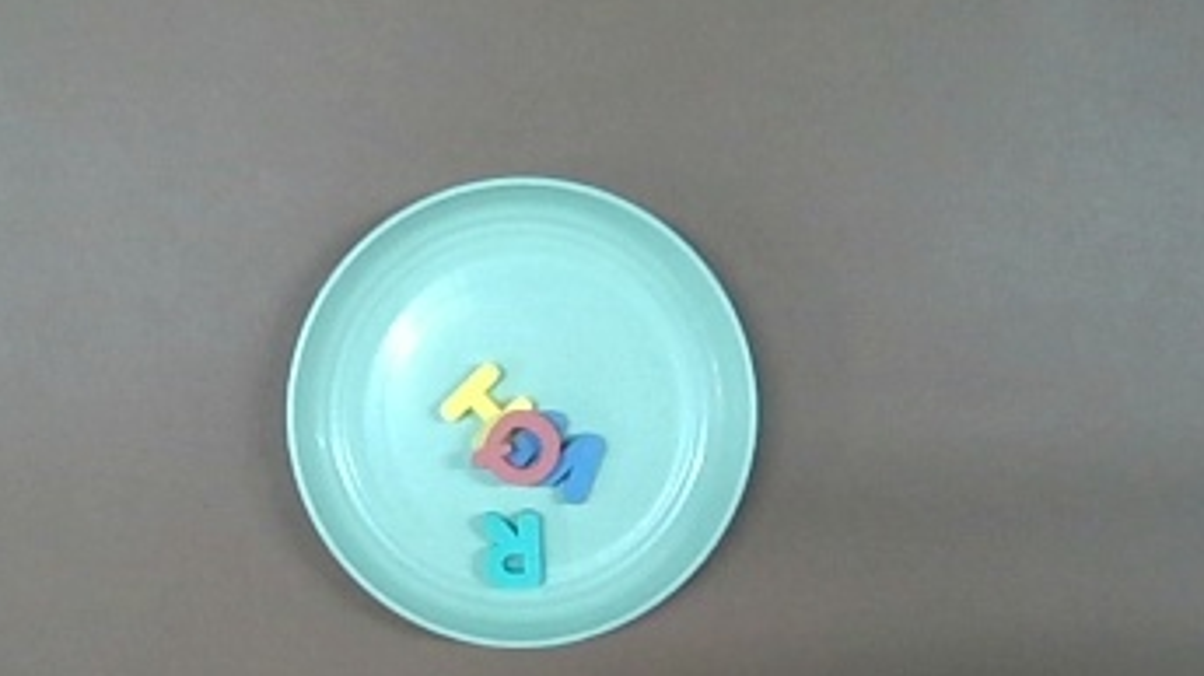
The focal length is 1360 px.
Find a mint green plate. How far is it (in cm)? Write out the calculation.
Location: (547, 278)
Endpoints: (288, 413), (754, 413)
Span in the image = 754 - 288 = 466 px
Actual span ~ 19.8 cm
Distance = focal length * actual span / span in the image = 1360 * 19.8 / 466 = 57.8 cm
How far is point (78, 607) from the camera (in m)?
0.618
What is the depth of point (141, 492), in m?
0.611
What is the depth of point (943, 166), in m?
0.584
